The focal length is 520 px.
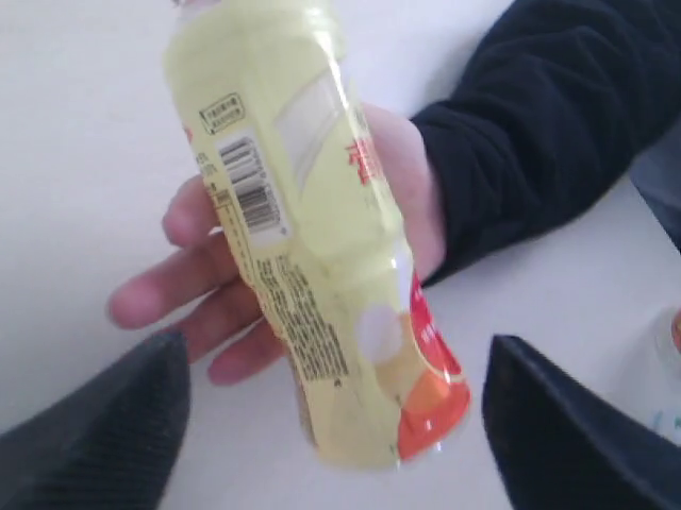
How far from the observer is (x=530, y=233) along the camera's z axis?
12.61 inches

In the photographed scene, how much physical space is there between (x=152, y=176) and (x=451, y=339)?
0.687 ft

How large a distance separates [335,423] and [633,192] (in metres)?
0.467

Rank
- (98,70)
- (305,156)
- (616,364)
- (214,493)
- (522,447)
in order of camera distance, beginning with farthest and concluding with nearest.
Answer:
(616,364) > (98,70) > (214,493) > (305,156) > (522,447)

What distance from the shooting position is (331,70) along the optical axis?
121 millimetres

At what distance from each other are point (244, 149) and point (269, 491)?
0.202 metres

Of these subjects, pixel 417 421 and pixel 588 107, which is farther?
pixel 588 107

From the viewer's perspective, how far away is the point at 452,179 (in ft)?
0.835

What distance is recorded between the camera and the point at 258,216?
0.128m

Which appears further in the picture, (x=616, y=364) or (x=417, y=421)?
(x=616, y=364)

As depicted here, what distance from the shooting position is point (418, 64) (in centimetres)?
41.8

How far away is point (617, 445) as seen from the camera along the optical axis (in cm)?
7.5

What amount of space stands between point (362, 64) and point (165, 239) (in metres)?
0.202

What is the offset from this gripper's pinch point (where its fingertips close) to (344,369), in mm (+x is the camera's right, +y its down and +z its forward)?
(0, 2, 9)

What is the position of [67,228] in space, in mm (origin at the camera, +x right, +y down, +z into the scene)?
(-132, -1, 258)

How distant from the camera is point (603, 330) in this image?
413 millimetres

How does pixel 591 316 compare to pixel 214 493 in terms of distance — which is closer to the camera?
pixel 214 493

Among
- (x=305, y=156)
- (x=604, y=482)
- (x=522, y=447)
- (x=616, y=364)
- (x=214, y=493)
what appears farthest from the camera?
(x=616, y=364)

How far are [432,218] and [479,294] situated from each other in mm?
135

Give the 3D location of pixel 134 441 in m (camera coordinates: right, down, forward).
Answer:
(-0.035, 0.036, 0.090)

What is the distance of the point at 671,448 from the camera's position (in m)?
0.075

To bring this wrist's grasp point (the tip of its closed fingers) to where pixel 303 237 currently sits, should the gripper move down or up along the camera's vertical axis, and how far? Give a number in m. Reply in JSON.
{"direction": "up", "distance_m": 0.030}

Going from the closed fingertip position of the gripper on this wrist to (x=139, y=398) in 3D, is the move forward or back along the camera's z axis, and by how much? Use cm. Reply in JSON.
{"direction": "back", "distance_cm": 2.8}

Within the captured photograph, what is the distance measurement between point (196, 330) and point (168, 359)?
102 millimetres

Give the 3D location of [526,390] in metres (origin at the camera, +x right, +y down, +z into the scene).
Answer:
(0.035, 0.030, 0.098)

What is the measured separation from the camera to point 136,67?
0.302 m

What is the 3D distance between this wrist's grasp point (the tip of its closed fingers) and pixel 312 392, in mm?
20
